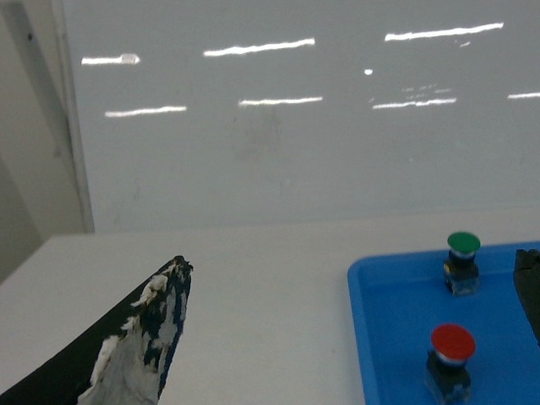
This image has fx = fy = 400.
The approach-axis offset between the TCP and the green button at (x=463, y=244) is 28.4 cm.
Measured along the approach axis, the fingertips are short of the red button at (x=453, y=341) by 14.9 cm.
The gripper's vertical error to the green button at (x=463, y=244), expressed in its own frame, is 23.2 cm down.
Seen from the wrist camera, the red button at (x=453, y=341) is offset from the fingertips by 11.0 cm right.
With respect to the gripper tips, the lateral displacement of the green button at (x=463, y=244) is 16.2 cm right.
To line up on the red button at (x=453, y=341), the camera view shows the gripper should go down.
